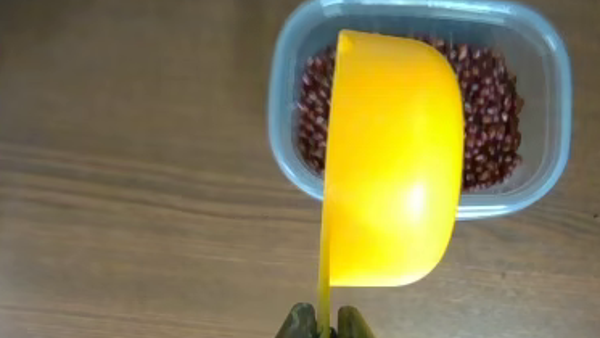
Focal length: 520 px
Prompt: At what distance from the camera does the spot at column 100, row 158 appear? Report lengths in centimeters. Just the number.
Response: 35.3

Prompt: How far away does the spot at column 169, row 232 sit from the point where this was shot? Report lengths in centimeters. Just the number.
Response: 34.9

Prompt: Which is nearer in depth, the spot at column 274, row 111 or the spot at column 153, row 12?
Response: spot at column 274, row 111

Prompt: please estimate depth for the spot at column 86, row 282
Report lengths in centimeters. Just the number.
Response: 35.0

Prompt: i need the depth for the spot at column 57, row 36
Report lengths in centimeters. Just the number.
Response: 35.9

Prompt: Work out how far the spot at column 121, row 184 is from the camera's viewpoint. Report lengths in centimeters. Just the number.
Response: 35.2

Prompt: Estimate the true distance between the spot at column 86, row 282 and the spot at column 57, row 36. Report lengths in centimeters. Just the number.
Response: 16.6

